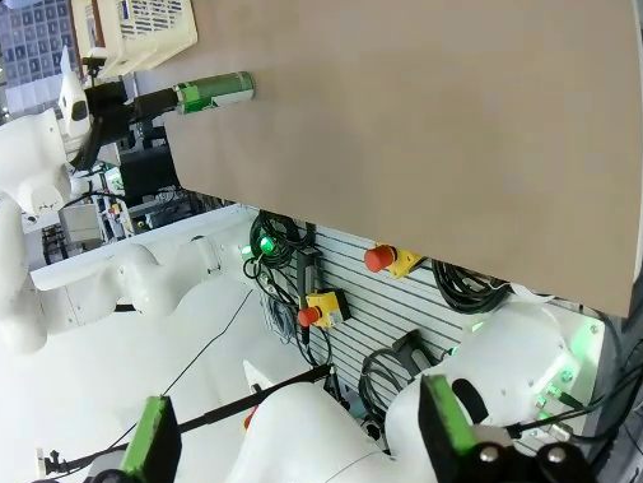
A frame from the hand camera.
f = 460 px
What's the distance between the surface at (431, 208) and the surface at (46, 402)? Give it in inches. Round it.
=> 55
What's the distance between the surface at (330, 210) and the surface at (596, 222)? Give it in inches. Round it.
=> 17
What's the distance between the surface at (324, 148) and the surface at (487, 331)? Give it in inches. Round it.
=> 14
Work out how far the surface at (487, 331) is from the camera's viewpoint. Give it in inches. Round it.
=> 22
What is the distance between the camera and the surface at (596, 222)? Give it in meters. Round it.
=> 0.38
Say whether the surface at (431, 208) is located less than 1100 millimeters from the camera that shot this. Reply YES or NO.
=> YES
